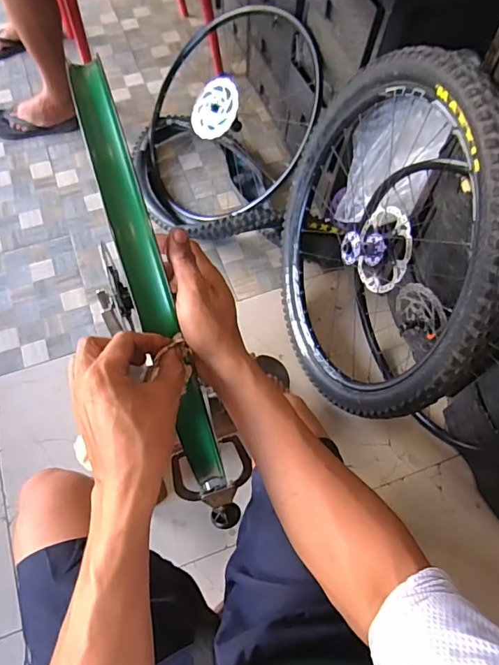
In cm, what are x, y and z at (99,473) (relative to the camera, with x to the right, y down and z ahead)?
(-11.3, 10.8, 33.8)

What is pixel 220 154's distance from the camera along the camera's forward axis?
59.77 inches

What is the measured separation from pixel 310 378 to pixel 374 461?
0.256 m

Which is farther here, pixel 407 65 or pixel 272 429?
pixel 407 65

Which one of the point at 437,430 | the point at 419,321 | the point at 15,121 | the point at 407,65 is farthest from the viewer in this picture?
the point at 15,121

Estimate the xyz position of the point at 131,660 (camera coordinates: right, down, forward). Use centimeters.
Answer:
(-8.6, 23.9, 31.5)

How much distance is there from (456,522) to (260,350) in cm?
63.3

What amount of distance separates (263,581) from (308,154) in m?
0.946

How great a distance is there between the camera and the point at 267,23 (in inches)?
57.39

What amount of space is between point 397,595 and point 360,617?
41 mm

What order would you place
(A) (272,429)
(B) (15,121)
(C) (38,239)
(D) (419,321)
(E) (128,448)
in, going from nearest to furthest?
1. (E) (128,448)
2. (A) (272,429)
3. (D) (419,321)
4. (C) (38,239)
5. (B) (15,121)

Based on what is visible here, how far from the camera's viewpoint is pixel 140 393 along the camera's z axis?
0.346 meters

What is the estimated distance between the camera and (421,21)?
982mm

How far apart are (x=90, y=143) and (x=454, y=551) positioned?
108.5 centimetres

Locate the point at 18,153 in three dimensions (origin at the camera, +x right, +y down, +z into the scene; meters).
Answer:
(-0.773, -0.593, 1.566)

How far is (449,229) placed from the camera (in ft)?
2.955

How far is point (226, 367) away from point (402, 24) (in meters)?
0.931

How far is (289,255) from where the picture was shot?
1.240 meters

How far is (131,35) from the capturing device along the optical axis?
1867 mm

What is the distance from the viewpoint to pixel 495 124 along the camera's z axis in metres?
0.658

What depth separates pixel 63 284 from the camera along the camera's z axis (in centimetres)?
132.7

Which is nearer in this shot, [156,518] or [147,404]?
[147,404]

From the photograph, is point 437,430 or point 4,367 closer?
point 437,430
